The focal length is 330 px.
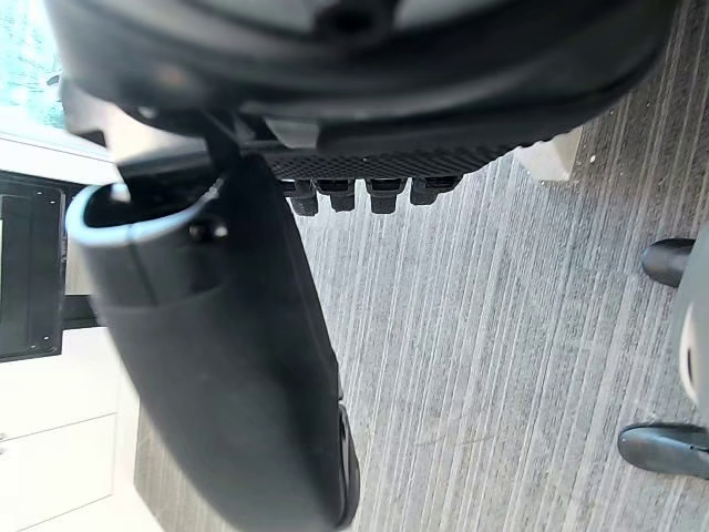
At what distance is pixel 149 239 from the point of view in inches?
1.72

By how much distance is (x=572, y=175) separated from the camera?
565mm

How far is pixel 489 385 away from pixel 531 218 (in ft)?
1.055

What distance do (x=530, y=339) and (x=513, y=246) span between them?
0.560 ft

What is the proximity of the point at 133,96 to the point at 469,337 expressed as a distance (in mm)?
691

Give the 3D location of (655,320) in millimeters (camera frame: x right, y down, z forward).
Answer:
(441, 76, 499)

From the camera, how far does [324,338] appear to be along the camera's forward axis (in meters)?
0.065

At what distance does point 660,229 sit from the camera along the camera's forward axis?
0.495m

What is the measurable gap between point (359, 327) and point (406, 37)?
81.5 centimetres

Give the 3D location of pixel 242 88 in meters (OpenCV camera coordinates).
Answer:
(-0.016, -0.025, 0.046)

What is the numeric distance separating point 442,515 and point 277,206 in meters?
0.854

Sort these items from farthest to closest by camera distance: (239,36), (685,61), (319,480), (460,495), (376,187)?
(460,495) > (685,61) > (376,187) > (319,480) > (239,36)

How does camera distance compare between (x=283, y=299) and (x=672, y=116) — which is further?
(x=672, y=116)

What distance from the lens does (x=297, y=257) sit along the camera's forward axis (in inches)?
2.28

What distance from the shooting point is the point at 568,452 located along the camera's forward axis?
565 millimetres

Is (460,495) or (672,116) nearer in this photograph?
(672,116)

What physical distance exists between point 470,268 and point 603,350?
253 millimetres

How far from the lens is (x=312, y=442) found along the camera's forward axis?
0.061 meters

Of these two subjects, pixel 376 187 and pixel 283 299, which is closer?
pixel 283 299

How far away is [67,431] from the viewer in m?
1.369

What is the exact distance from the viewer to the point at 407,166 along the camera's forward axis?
0.266 feet

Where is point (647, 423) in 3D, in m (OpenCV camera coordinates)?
(0.435, 0.233, 0.504)

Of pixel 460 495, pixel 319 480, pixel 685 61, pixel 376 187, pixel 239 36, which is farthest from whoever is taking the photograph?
pixel 460 495
